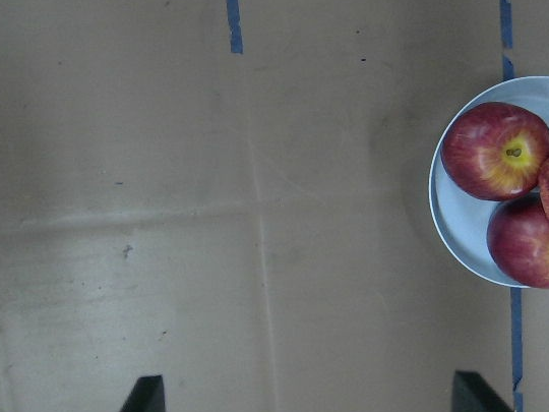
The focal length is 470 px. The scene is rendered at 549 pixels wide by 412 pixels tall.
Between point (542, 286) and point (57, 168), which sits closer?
point (542, 286)

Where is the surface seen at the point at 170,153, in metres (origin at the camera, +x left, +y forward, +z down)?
(0.091, 0.410, -0.046)

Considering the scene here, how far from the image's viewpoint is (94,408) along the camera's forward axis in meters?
0.43

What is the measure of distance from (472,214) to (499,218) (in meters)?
0.03

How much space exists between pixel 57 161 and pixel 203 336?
0.20 metres

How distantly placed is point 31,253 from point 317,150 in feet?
0.88

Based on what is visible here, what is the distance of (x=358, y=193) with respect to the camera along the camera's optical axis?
0.42m

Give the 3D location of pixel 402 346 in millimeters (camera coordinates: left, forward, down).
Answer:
(-119, 435, 131)

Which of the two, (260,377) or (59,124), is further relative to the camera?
(260,377)

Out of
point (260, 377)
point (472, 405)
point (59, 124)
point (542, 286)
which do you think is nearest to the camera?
point (472, 405)

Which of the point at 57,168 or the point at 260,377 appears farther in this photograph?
the point at 260,377

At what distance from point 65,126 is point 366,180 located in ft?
0.87

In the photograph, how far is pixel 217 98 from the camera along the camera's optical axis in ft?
1.33

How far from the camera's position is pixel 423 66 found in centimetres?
40.9

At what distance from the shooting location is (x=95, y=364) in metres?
0.43

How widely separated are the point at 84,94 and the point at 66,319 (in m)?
0.20

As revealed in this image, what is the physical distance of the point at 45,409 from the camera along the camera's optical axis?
43.0 cm

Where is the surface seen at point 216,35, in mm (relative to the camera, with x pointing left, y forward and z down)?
(50, 400, -145)

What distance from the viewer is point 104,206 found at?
0.41 meters

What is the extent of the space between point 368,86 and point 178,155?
0.17m

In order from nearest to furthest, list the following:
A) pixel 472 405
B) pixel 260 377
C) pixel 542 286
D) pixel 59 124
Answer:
pixel 472 405
pixel 542 286
pixel 59 124
pixel 260 377

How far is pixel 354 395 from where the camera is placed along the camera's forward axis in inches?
17.28

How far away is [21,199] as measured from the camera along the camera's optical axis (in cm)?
40.9
